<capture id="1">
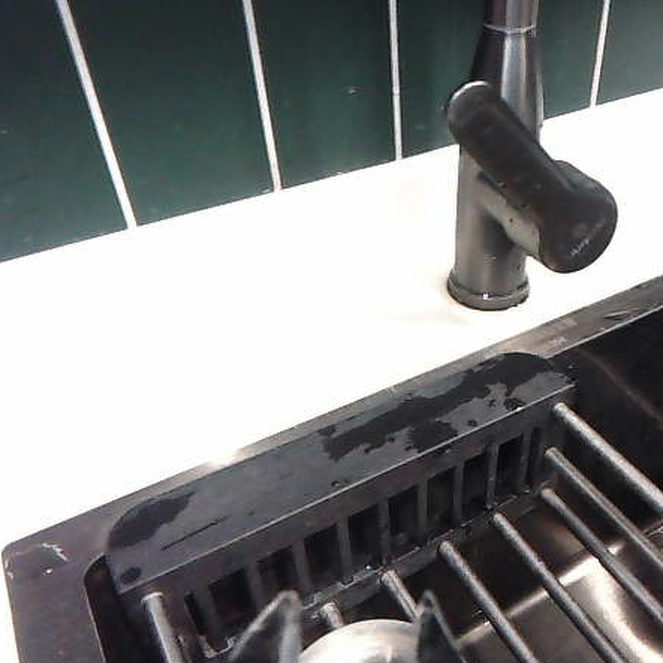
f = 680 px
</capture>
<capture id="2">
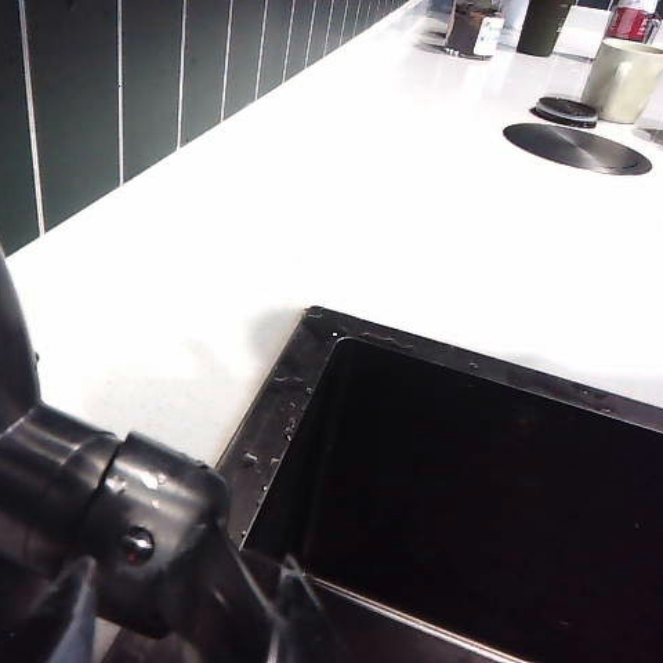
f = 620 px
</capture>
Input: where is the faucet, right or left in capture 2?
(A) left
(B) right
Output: A
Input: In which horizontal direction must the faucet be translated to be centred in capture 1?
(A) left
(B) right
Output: A
